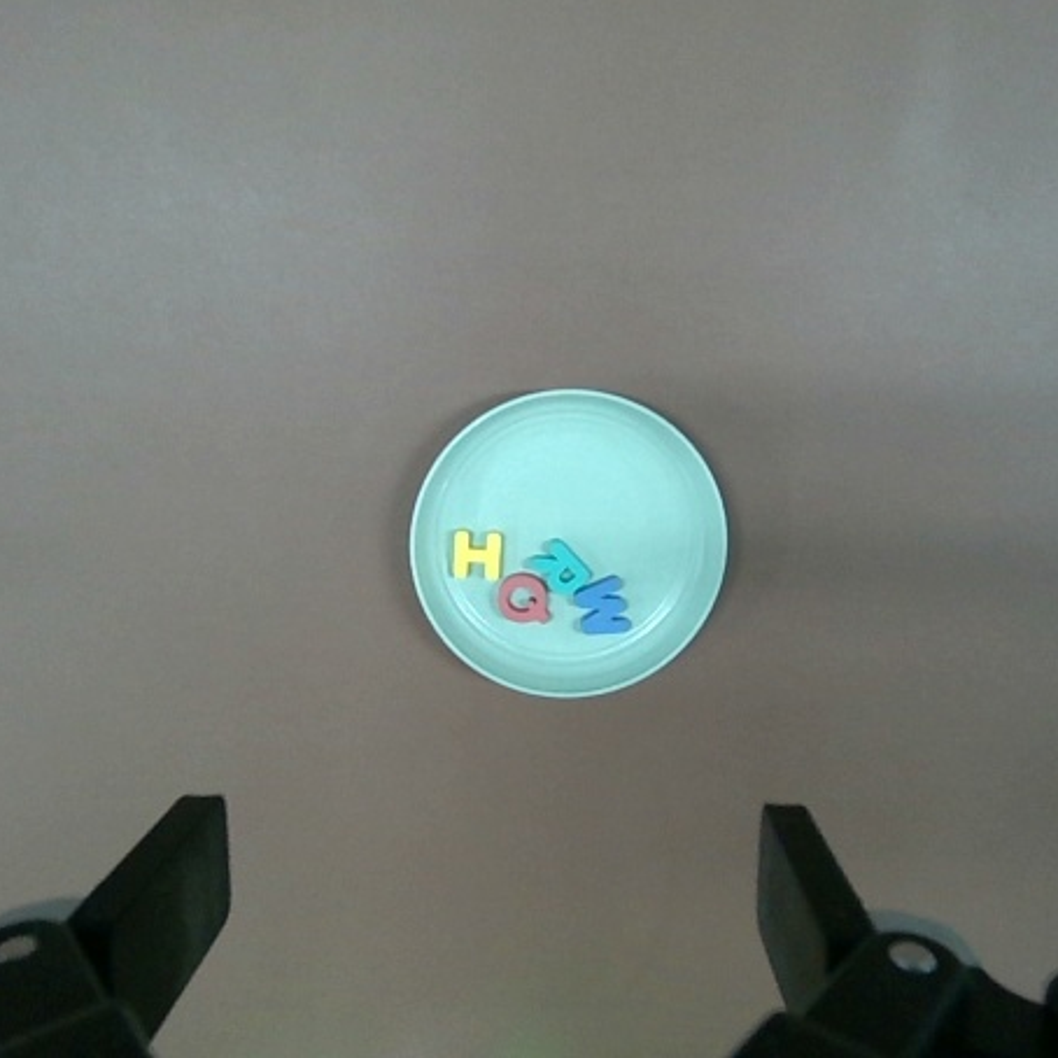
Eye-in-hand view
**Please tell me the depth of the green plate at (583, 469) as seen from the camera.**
Looks like 58.0 centimetres.

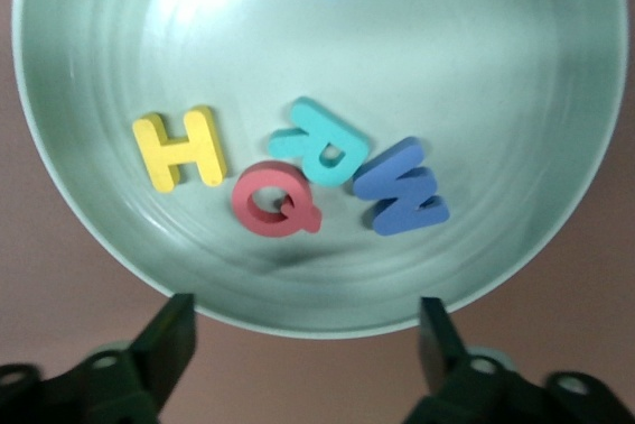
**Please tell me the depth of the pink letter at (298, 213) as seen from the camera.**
Looks like 17.9 centimetres.

